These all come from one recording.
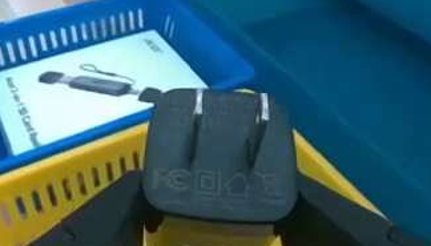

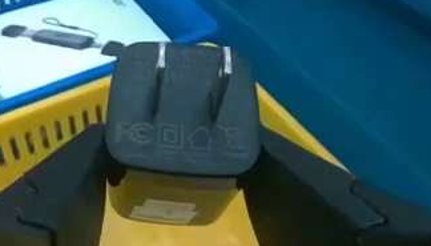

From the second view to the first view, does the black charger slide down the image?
yes
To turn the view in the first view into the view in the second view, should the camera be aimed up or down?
down
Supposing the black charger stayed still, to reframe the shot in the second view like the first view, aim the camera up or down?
up
